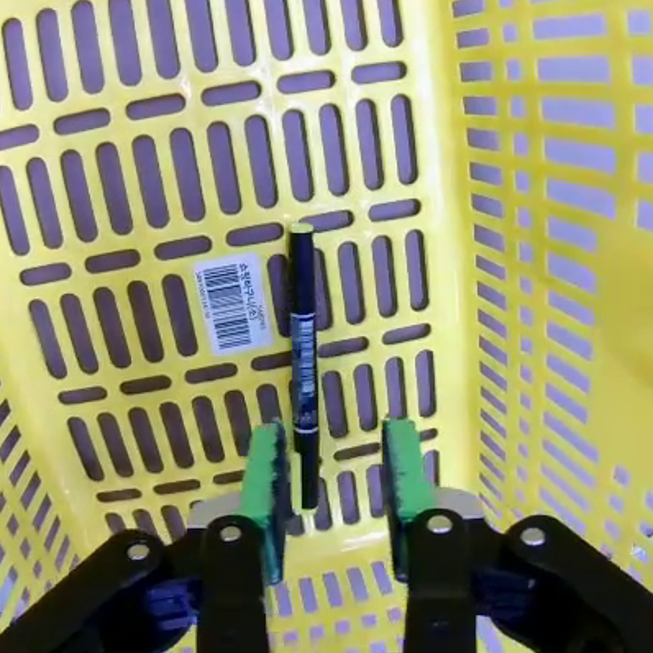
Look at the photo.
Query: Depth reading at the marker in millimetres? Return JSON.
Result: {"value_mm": 214}
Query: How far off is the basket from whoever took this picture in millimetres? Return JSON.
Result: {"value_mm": 191}
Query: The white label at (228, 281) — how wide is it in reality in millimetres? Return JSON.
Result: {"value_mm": 24}
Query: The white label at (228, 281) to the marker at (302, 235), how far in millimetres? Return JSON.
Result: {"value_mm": 35}
